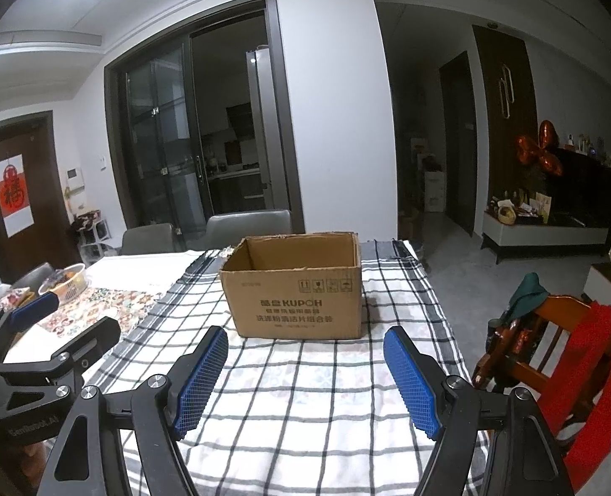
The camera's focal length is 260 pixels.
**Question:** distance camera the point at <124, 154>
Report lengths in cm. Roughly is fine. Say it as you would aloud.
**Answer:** one hundred seventy-two centimetres

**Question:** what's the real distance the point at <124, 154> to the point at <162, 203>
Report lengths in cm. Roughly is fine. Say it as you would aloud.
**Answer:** sixty centimetres

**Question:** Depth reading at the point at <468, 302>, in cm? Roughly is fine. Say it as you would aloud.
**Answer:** one hundred fifty centimetres

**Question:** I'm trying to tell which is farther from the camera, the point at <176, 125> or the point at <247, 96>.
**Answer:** the point at <247, 96>

